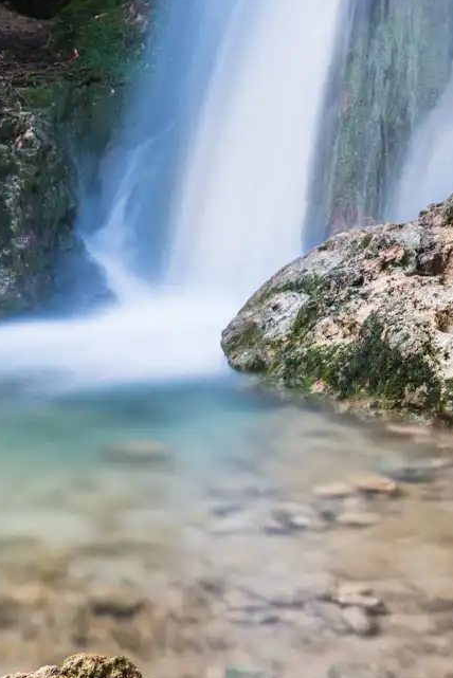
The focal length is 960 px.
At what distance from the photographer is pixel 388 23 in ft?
29.1

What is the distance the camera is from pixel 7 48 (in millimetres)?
10987

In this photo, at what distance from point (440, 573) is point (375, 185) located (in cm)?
609

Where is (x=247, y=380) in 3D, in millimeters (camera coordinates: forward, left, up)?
(5323, -108, -218)

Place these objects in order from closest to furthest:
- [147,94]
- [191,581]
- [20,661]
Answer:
[20,661] < [191,581] < [147,94]

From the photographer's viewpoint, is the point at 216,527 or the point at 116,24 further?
the point at 116,24

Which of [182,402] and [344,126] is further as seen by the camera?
[344,126]

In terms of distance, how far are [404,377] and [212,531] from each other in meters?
1.63

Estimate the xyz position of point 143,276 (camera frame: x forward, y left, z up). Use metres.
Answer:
(9.05, 0.79, 0.60)

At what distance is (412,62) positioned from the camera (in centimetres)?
860

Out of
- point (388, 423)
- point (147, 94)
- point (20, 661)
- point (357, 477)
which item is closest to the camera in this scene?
point (20, 661)

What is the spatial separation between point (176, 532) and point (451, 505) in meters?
0.93

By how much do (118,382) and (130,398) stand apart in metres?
0.45

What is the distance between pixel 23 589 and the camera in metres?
2.72

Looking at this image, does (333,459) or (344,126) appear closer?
(333,459)

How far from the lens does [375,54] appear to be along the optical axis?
884 centimetres

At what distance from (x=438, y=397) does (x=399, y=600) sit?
1804 mm

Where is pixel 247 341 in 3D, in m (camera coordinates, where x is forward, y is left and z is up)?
(5.68, -0.12, 0.00)

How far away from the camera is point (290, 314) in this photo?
5479 mm

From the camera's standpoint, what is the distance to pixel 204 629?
2.50 metres

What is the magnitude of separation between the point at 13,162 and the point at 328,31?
3370 millimetres

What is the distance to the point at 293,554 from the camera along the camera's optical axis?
2958 mm

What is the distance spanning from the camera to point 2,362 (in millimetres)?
6192
